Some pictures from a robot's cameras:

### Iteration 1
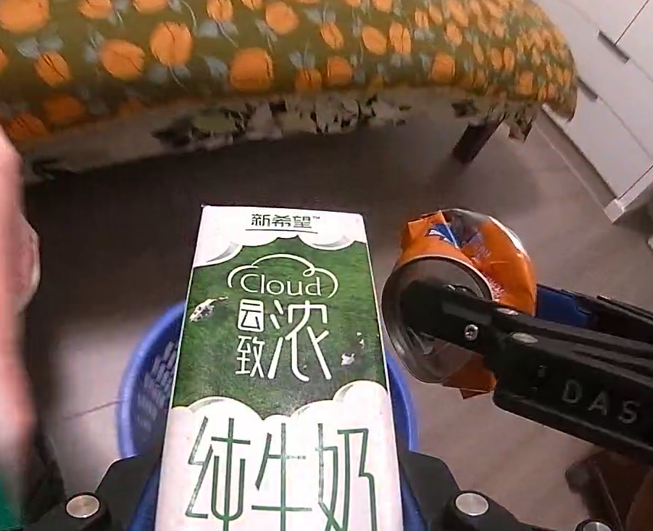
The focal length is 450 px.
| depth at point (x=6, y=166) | 149 millimeters. |

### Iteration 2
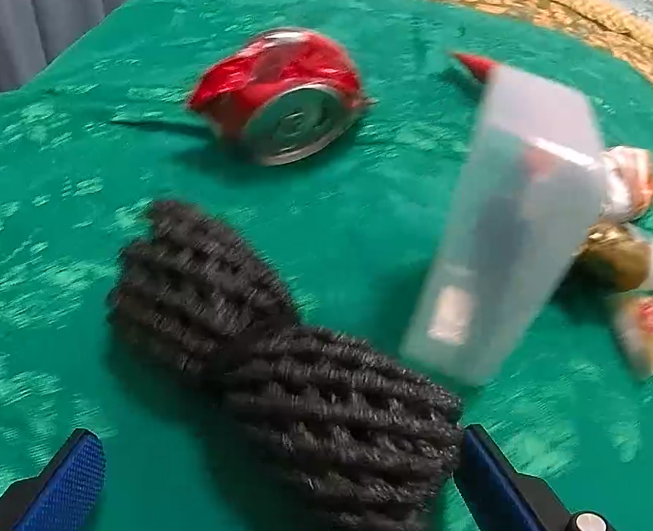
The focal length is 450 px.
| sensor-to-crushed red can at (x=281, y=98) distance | 190 millimeters. |
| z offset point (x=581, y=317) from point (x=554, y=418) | 35 millimeters. |

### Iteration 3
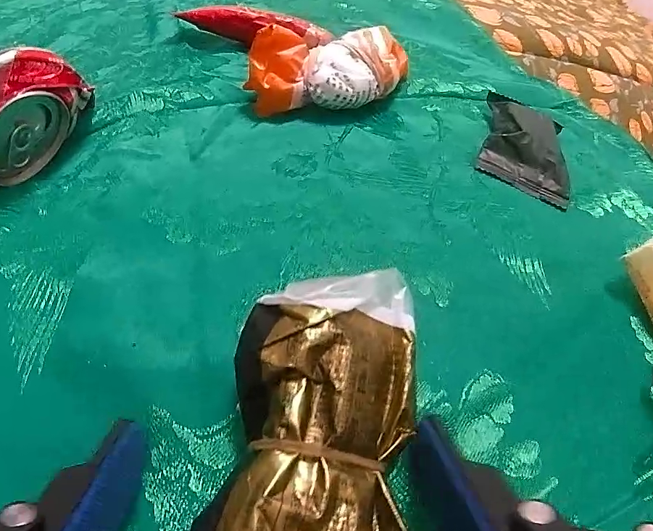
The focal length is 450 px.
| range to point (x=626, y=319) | 161 millimeters. |
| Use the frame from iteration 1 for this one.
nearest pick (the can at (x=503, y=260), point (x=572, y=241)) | The can at (x=503, y=260). |
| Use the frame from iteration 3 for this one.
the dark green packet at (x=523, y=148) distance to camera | 220 millimeters. |
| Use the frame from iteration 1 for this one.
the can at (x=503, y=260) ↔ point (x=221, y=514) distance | 156 millimeters. |
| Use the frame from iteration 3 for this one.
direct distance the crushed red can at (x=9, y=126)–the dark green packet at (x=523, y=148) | 258 millimeters. |
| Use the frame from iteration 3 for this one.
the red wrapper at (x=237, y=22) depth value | 287 millimeters. |
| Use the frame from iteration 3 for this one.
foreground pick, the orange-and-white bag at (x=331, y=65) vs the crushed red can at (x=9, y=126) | The crushed red can. |
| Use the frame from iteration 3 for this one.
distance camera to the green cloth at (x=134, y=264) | 154 millimeters. |
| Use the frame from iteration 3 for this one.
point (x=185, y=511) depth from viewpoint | 98 millimeters. |
